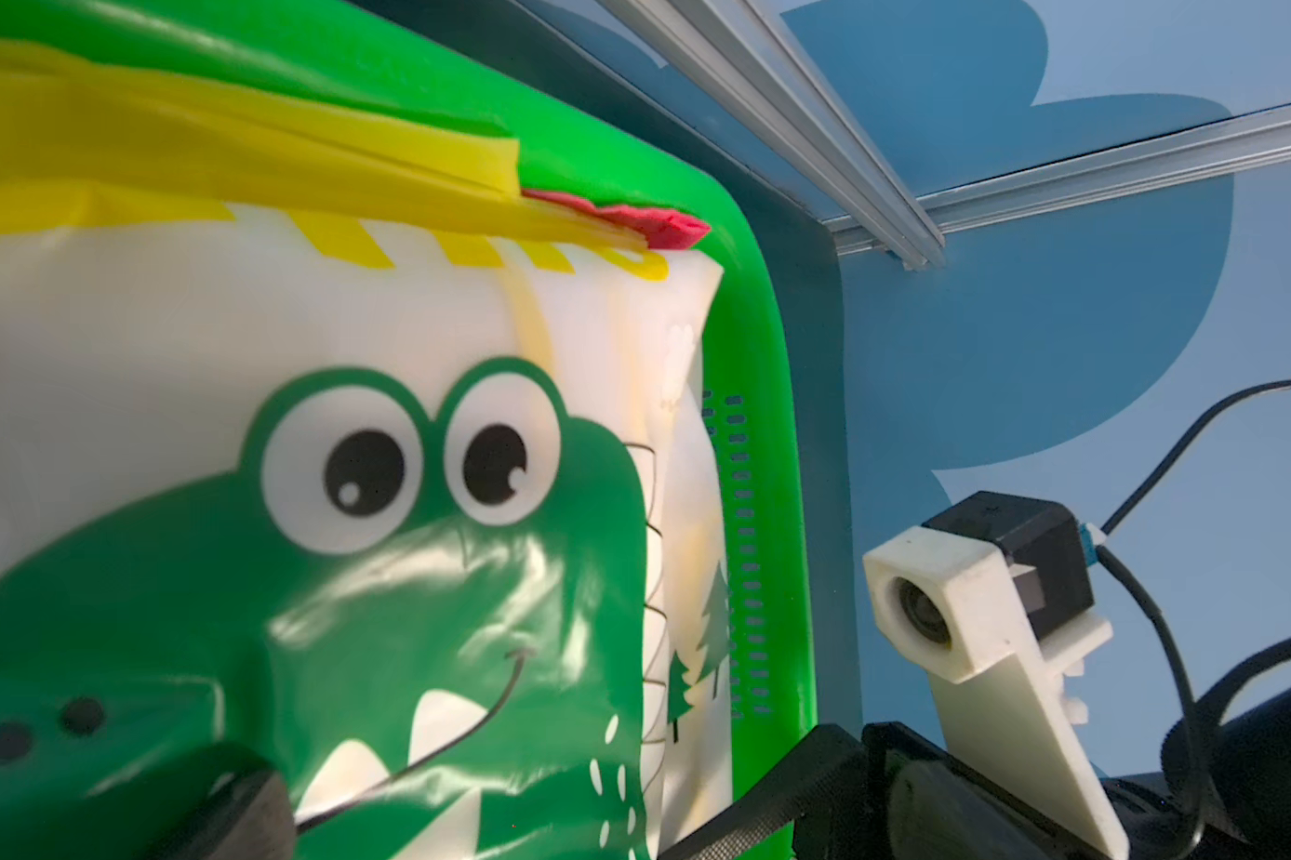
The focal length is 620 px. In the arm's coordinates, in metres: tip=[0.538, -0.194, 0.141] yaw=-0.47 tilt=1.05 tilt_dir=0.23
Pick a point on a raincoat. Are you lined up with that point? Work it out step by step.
Raincoat: at (389, 590)
Spot straight below the gripper: (455, 703)
Error right in the picture: about -0.016 m
Error up in the picture: about 0.021 m
Picture right, in the arm's axes = (cos(yaw), sin(yaw)) = (cos(-0.47), sin(-0.47)) = (0.892, -0.453)
Picture up, in the arm's axes = (-sin(yaw), cos(yaw)) = (0.453, 0.892)
Move = error right * picture right + error up * picture up = -0.016 * (0.892, -0.453) + 0.021 * (0.453, 0.892) = (-0.005, 0.026) m
Goal = tip + move = (0.538, -0.194) + (-0.005, 0.026) = (0.533, -0.168) m
Distance to move = sqrt((-0.005)^2 + 0.026^2) = 0.026 m
Lined up (within 0.02 m)? 0.026 >= 0.02, so no
